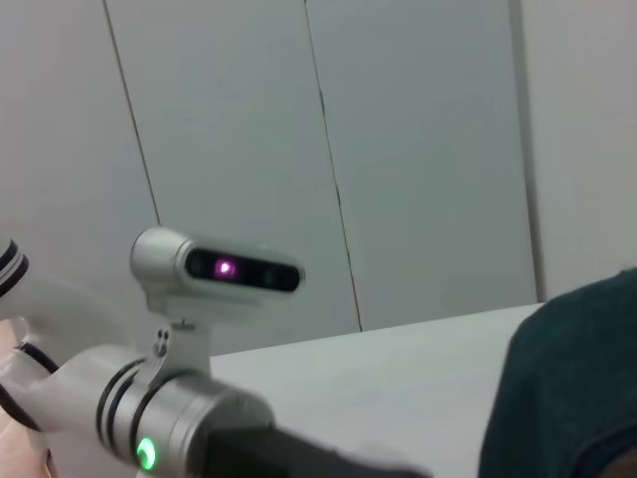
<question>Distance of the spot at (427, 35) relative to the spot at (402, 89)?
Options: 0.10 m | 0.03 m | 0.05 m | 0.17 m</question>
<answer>0.10 m</answer>
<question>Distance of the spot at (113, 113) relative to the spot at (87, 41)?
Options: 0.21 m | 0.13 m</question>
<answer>0.13 m</answer>
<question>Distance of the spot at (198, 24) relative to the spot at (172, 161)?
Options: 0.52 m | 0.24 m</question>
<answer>0.24 m</answer>
